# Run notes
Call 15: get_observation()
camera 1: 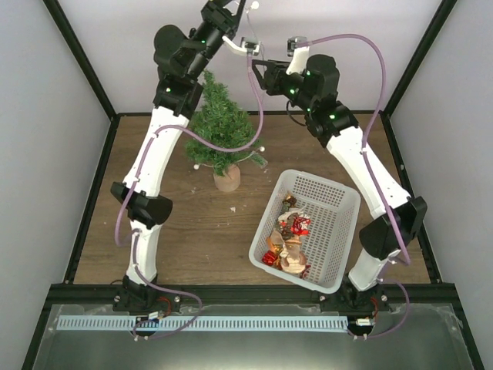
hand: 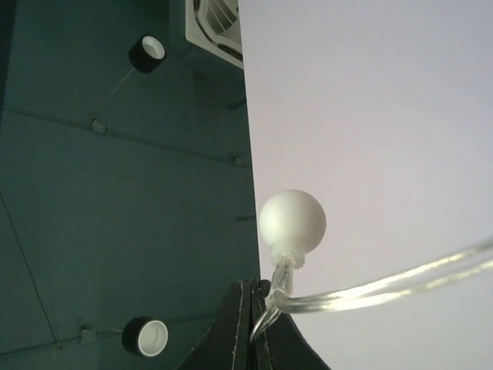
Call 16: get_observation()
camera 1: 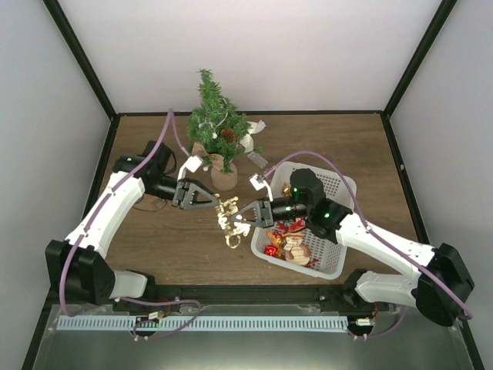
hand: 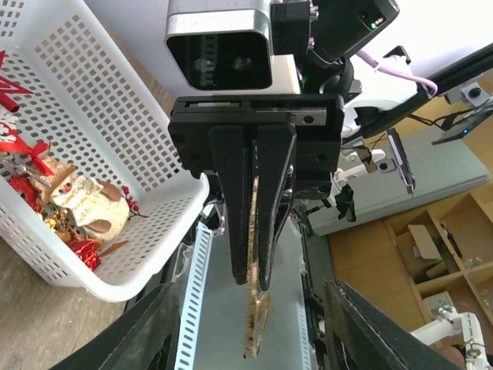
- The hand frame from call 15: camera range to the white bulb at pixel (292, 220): 11 cm
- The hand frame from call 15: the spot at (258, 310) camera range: 7 cm
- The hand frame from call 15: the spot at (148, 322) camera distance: 140 cm
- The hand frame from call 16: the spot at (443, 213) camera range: 323 cm
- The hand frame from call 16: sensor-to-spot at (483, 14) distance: 65 cm
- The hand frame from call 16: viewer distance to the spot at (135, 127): 45 cm
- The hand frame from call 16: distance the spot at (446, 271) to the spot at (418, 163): 114 cm
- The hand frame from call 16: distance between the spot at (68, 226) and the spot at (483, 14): 87 cm
